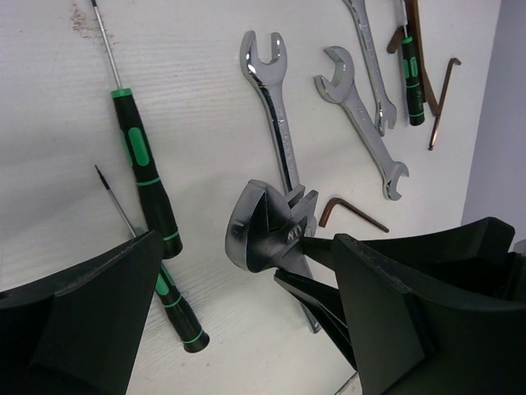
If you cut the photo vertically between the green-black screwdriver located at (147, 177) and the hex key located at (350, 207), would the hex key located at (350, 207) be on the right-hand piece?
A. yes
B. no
A. yes
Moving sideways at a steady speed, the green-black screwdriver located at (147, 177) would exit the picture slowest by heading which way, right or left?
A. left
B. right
B. right
